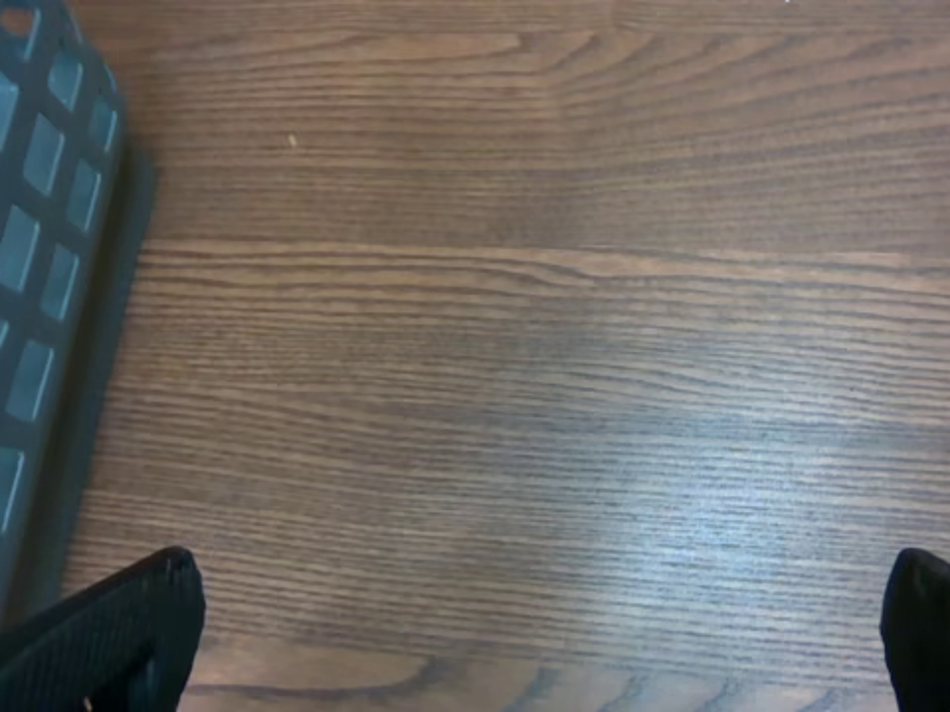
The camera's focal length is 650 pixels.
how much to move the arm left or right and up or down so it lines up with the grey plastic basket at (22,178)
Measure in inches.
Answer:
6 inches left; 1 inch up
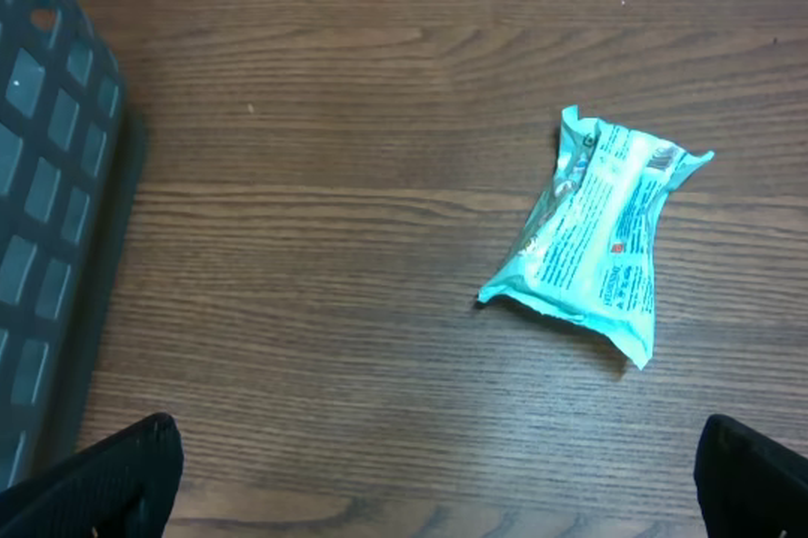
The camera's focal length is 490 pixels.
how much to move the arm left or right and up or down so it lines up with the grey plastic basket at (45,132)
Measure in inches.
Answer:
6 inches left; 1 inch up
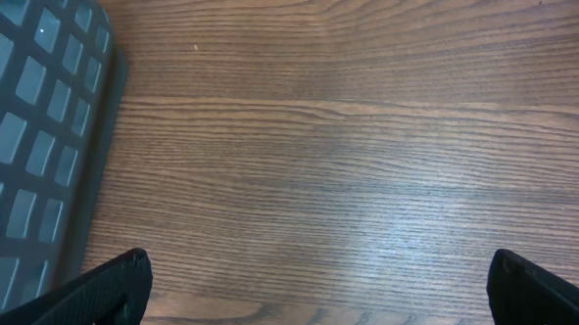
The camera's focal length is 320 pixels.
how much to move the arm left or right and up or down so it lines up with the grey plastic basket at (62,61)
Measure in inches.
Answer:
6 inches left; 1 inch up
